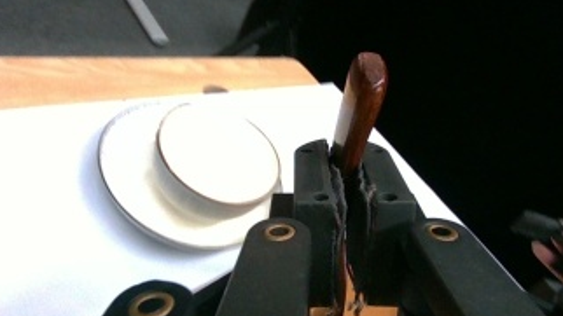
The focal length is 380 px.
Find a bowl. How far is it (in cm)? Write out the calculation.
Location: (212, 156)
Endpoints: (154, 152), (276, 176)
Size in pixels = √((276 − 154)² + (176 − 152)²) = 124 px
Actual size ≈ 10.9 cm
Depth = focal length × actual size / size in pixels = 380 × 10.9 / 124 = 33.4 cm
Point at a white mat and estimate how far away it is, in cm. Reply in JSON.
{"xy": [11, 205], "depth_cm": 28.5}
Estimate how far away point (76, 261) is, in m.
0.28
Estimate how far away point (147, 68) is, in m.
0.50
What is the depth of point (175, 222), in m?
0.33
